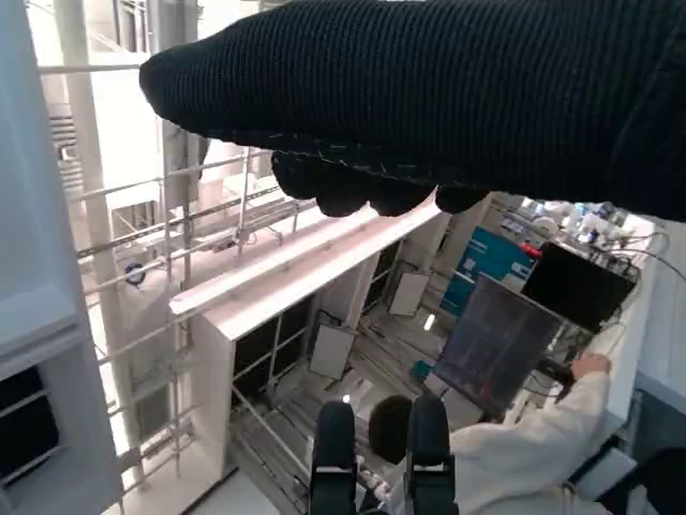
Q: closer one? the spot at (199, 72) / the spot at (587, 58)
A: spot at (587, 58)
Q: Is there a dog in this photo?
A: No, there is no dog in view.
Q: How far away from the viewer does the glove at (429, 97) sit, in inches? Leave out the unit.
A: 2.4
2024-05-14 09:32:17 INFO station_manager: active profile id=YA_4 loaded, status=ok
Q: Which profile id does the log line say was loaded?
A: The log line says profile YA_4 was loaded.
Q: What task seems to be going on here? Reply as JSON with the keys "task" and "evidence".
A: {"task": "unclear, possibly someone working at a desk", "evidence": "a person in a light-coloured sleeve reaches toward a cluttered desk with a dark screen, and nothing is seen held in the gripper"}
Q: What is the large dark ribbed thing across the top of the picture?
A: A black gloved hand
